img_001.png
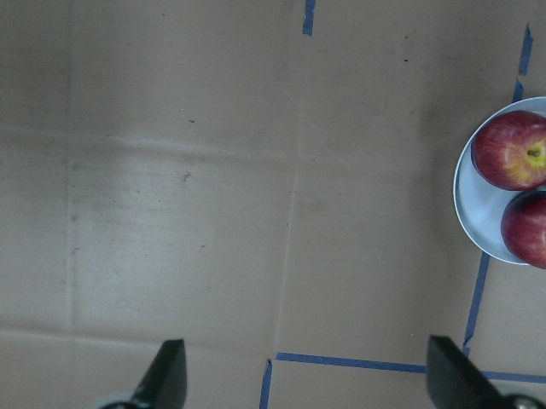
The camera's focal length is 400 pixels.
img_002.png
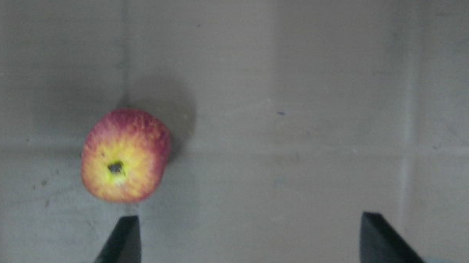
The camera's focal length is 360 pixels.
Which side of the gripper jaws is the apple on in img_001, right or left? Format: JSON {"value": "right"}
